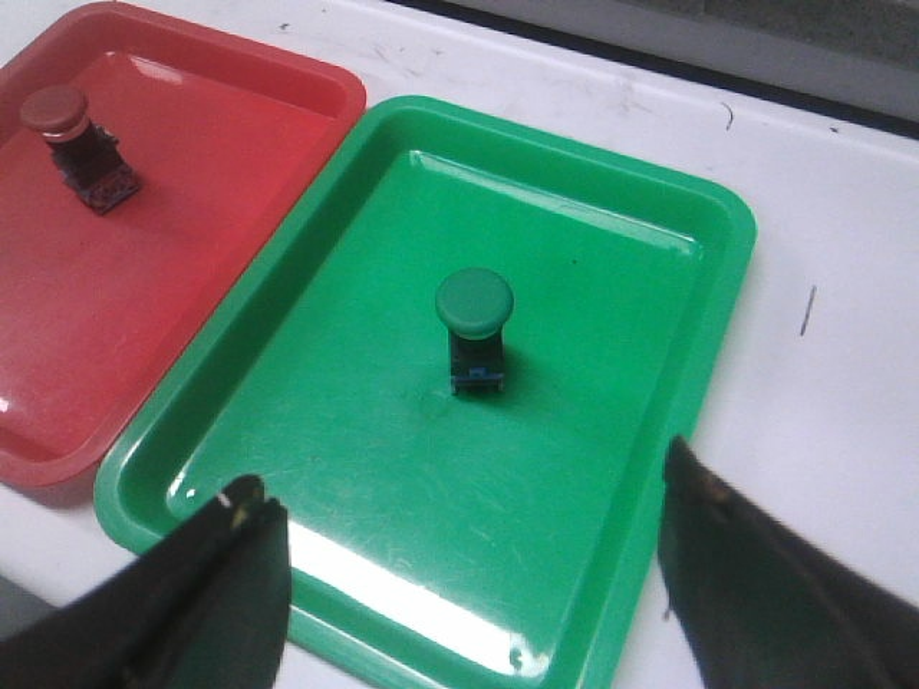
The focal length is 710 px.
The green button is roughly 4 cm across.
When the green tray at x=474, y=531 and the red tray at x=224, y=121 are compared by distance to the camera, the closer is the green tray.
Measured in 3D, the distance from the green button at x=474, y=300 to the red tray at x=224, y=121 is 28 cm.
